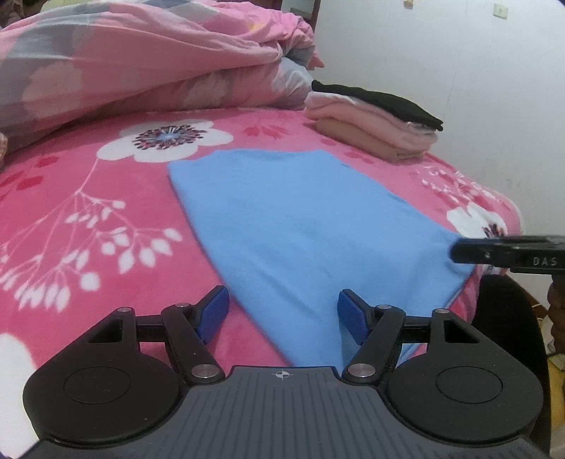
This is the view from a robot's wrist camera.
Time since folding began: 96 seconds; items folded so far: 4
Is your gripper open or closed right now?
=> Open
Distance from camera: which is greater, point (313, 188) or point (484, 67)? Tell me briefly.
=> Probably point (484, 67).
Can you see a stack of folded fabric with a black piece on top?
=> Yes
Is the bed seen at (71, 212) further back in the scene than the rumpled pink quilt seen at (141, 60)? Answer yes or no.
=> no
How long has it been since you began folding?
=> 96 seconds
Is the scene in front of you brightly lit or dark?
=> Brightly lit
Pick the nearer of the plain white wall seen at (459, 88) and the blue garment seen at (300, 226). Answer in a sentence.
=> The blue garment is nearer the lens.
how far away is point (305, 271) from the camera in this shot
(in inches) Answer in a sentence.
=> I'd estimate 6.8 in.
